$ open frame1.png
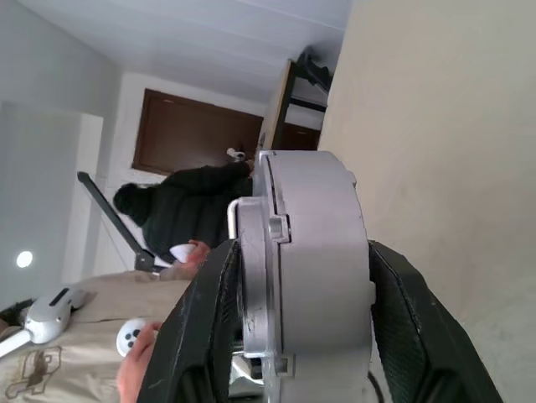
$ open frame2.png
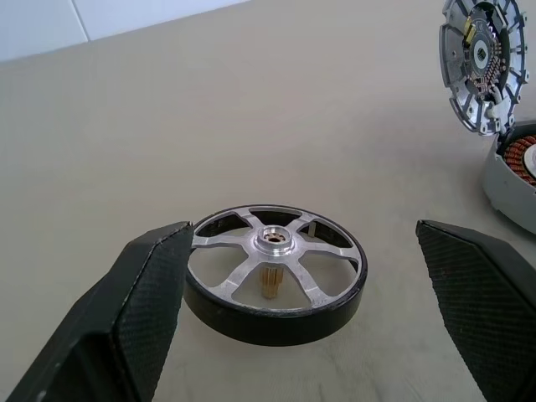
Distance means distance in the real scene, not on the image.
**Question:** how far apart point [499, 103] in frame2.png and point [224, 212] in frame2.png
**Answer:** 16.5 cm

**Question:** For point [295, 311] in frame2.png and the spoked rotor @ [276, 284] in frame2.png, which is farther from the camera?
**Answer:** the spoked rotor @ [276, 284] in frame2.png

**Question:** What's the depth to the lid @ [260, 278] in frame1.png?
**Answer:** 9.0 cm

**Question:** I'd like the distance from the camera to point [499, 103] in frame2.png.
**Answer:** 18.4 cm

